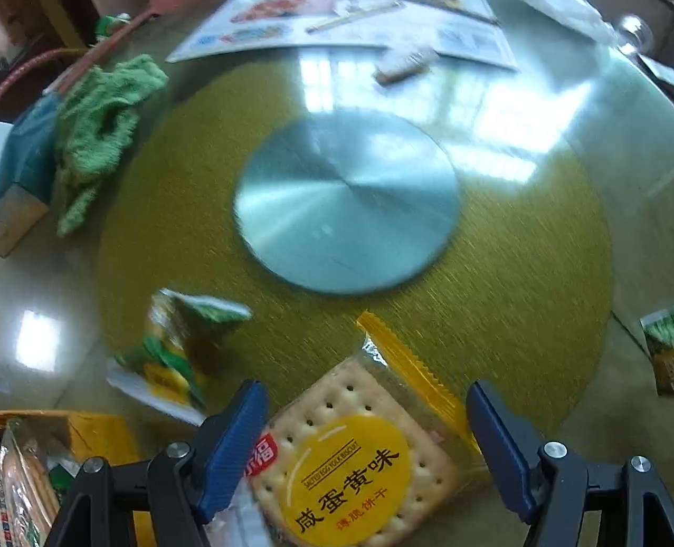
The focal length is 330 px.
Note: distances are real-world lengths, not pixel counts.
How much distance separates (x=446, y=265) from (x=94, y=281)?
0.21 meters

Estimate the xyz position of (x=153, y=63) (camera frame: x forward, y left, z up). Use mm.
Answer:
(231, 183, 207)

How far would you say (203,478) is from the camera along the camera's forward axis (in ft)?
0.20

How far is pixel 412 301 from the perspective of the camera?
145mm

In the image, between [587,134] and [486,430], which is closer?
[486,430]

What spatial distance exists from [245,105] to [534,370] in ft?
0.78

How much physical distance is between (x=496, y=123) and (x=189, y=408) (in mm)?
227

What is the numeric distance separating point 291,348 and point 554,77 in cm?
29.9

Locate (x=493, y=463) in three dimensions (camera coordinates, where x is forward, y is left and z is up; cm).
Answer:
(7.5, -4.5, -5.5)

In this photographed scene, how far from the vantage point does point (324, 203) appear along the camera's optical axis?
16.3 centimetres

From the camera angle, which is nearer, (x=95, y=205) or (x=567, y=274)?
(x=567, y=274)

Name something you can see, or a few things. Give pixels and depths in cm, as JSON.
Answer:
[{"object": "biscuit pack", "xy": [354, 479], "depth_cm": 9.5}]

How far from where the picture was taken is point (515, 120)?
17.9 cm

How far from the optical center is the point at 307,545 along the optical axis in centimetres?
8.5

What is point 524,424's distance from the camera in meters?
0.07

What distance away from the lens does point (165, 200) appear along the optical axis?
0.18 m

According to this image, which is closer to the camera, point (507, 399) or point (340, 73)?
point (507, 399)

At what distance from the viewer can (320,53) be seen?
21.4cm
